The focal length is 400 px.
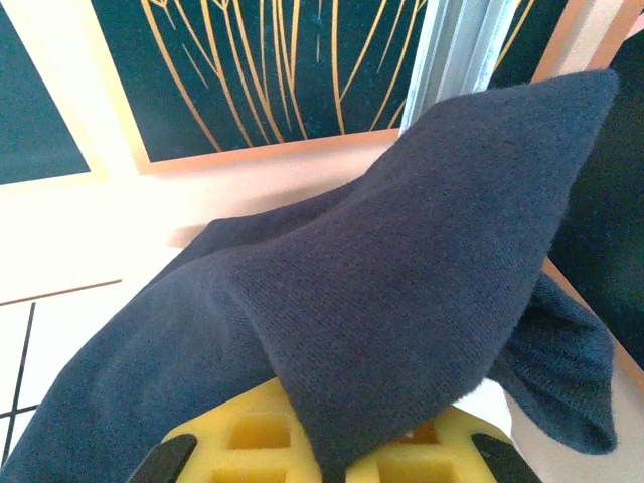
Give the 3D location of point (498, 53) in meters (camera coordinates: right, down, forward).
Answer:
(0.118, -0.128, 0.262)

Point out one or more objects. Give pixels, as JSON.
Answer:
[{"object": "navy t-shirt", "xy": [401, 261]}]

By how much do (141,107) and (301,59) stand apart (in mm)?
114

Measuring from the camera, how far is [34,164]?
10.89 inches

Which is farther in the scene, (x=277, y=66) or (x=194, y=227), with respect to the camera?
(x=194, y=227)

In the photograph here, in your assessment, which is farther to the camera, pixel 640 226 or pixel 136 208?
pixel 136 208

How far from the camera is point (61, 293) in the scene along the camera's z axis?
1.165ft

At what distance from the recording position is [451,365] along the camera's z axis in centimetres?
6.4

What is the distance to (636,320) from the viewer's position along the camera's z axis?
21.5 centimetres

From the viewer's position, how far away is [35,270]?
1.107 ft

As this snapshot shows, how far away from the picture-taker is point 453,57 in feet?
0.917

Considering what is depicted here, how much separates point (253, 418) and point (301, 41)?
258 millimetres

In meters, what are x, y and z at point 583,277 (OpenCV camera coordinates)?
(0.161, 0.019, 0.242)

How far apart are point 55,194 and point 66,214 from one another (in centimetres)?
2.0

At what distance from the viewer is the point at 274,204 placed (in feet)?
1.208

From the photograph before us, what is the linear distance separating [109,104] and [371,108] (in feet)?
0.632

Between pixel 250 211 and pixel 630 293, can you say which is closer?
pixel 630 293

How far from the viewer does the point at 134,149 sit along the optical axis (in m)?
0.290
